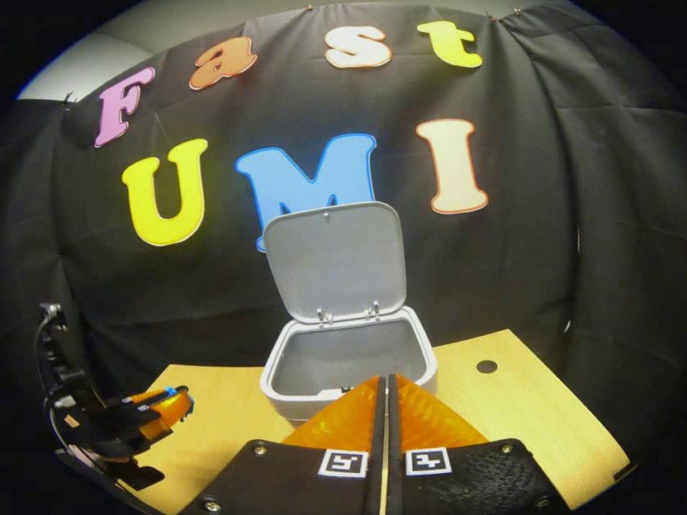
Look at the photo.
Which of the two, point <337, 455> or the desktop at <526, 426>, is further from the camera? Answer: The desktop at <526, 426> sits farther back.
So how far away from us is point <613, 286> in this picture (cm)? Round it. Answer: 44 cm.
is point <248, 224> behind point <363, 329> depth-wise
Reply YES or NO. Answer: YES.
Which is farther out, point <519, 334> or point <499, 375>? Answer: Point <519, 334> is further.
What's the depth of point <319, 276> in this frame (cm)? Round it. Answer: 39 cm, roughly.
